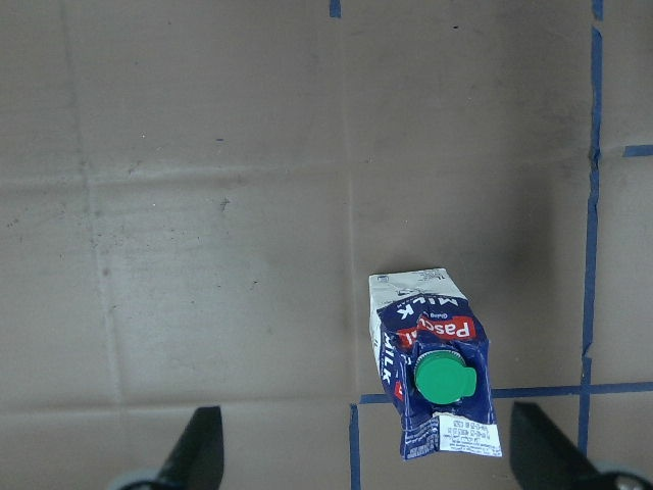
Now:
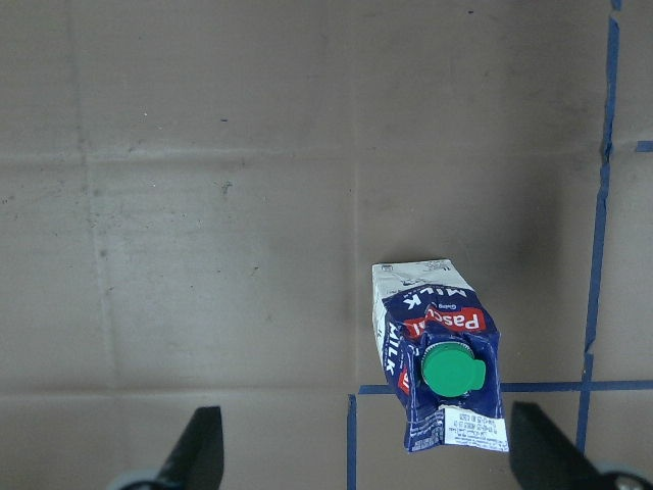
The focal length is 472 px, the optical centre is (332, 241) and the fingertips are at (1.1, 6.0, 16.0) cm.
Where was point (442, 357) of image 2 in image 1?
[433, 365]
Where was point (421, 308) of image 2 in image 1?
[414, 318]
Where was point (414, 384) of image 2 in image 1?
[408, 392]
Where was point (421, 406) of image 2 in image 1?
[416, 414]
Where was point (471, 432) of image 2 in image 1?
[465, 438]
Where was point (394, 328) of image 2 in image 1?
[388, 338]
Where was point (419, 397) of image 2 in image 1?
[413, 405]
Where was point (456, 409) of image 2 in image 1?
[450, 416]
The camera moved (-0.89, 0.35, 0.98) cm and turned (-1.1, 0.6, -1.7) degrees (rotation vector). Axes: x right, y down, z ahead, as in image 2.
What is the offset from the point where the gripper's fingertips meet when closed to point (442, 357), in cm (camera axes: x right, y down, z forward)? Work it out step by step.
Match in image 1: (433, 365)
Lens distortion: small
With the camera's turn undone = (433, 365) rotated by (1.1, -0.6, 1.7) degrees = (424, 358)
Disparity in x = 424 - 442 = -18 px
Pixels from centre = 424 - 332 = 92 px
Depth = (focal length × move right - pixels from centre × move ahead) / disparity = (472 × (-0.89) - 92 × 0.98) / (-18) = (-420.08 - 90.16) / (-18) = -510.24 / (-18) = 28.3 cm
Right of the camera = (x - centre x) × depth / focal length = (442 - 332) × 28.3 / 472 = 6.6 cm
Down from the camera = (y - centre y) × depth / focal length = (357 - 241) × 28.3 / 472 = 7.0 cm
From the fingertips = (right, down, depth) - fingertips = (6.6, 7.0, 28.3) - (1.1, 6.0, 16.0) = (5.5, 1.0, 12.3) cm
Is that point where the fingertips would close? no
